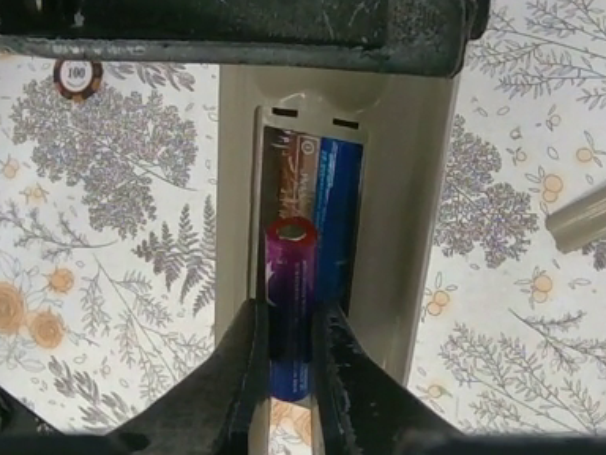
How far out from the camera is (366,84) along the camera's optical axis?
0.418 ft

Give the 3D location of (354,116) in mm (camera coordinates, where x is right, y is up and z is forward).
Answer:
(10, 21, 131)

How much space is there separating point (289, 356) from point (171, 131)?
13.87 inches

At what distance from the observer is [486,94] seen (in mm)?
417

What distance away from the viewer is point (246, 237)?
0.150 metres

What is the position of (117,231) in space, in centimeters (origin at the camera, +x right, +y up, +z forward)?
(-13.3, -0.3, 48.7)

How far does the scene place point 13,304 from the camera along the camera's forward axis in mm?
513

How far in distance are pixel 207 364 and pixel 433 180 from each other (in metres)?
0.061

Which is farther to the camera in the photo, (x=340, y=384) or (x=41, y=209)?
(x=41, y=209)

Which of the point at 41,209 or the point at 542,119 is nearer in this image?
the point at 542,119

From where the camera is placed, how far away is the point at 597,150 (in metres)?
0.401

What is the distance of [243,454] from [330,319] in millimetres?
44

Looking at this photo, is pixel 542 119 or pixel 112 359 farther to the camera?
pixel 112 359

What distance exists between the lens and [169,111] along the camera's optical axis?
47.4cm

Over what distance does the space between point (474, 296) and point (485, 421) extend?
77 mm

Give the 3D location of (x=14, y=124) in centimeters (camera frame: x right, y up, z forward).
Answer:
(-21.7, 7.8, 50.9)

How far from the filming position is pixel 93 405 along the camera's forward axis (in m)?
0.496

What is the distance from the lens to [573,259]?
406mm

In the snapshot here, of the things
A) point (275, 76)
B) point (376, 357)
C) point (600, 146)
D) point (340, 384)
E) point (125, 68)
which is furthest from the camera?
point (125, 68)

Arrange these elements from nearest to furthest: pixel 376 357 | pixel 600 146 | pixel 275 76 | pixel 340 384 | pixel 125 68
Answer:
1. pixel 340 384
2. pixel 275 76
3. pixel 376 357
4. pixel 600 146
5. pixel 125 68

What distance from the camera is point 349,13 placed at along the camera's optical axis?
0.112m

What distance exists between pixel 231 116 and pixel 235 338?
4.9 centimetres

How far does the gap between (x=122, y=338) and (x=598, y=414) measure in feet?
1.044
